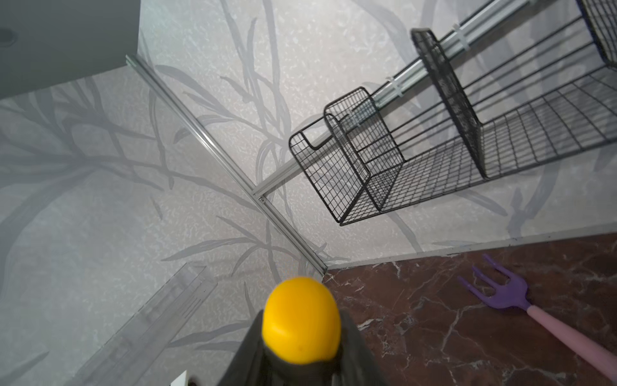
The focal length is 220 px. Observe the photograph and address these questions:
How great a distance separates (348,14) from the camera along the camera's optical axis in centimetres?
38.2

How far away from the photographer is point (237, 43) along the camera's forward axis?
1.657 feet

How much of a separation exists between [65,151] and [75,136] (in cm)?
4.5

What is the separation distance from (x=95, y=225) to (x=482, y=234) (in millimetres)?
919

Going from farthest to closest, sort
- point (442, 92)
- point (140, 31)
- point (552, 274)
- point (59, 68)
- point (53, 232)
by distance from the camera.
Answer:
point (140, 31) → point (59, 68) → point (53, 232) → point (552, 274) → point (442, 92)

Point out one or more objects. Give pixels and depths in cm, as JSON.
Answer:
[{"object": "yellow-capped black screwdriver", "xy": [299, 330], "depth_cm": 6.3}]

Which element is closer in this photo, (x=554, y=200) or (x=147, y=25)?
(x=554, y=200)

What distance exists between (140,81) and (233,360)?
877 mm

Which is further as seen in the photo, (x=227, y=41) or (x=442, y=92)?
(x=227, y=41)

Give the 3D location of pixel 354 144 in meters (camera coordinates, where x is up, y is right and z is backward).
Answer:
(0.106, 0.122, -0.496)

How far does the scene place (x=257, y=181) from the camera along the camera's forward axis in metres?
0.770

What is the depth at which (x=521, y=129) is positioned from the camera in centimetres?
36.6

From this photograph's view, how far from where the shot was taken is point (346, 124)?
45.4 cm

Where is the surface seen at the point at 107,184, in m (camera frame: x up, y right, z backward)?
(0.023, -0.505, -0.562)

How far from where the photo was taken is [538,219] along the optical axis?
1.395 feet

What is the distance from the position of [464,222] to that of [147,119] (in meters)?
0.912

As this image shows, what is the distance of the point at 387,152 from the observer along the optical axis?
0.450 metres

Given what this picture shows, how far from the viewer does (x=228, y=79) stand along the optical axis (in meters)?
0.574
